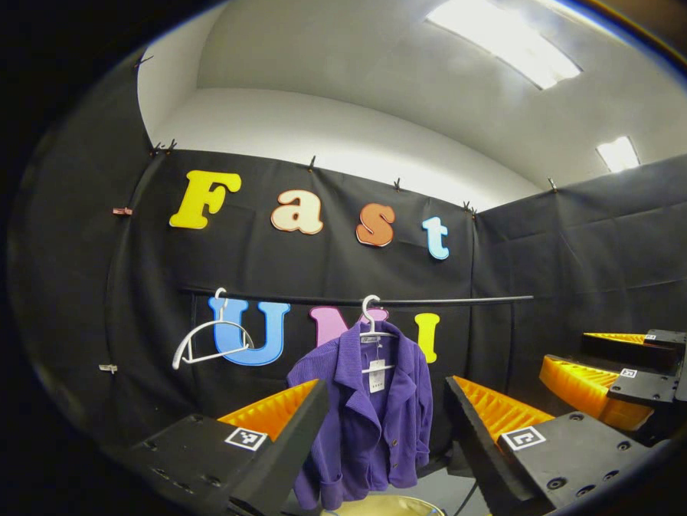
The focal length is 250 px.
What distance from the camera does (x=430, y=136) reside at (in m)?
2.076

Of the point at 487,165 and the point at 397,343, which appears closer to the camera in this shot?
the point at 397,343

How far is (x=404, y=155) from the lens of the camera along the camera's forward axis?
194.3 centimetres

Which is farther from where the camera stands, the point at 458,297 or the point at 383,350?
the point at 458,297

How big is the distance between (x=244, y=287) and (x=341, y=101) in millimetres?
2236

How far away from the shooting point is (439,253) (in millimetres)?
1263

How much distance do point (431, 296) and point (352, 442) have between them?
94.4cm

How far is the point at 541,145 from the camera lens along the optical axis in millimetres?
1665

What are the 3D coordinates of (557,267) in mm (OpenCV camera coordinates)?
(1008, 46, 834)

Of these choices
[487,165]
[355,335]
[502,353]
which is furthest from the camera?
[487,165]

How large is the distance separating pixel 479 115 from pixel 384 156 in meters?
1.121

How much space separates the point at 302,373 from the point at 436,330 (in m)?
0.921

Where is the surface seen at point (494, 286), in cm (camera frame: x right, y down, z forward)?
(82.4, 17.7, 115.6)

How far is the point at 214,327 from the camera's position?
825 mm

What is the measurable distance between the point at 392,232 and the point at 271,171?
71.2 cm

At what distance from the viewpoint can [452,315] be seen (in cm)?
117.5

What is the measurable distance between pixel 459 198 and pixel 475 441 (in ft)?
5.775

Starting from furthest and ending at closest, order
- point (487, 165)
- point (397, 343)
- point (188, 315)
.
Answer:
1. point (487, 165)
2. point (188, 315)
3. point (397, 343)

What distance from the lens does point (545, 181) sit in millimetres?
2137

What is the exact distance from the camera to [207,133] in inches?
58.12

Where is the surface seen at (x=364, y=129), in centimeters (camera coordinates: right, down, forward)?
(14.3, -131.8, 194.3)

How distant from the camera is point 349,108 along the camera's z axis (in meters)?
2.004
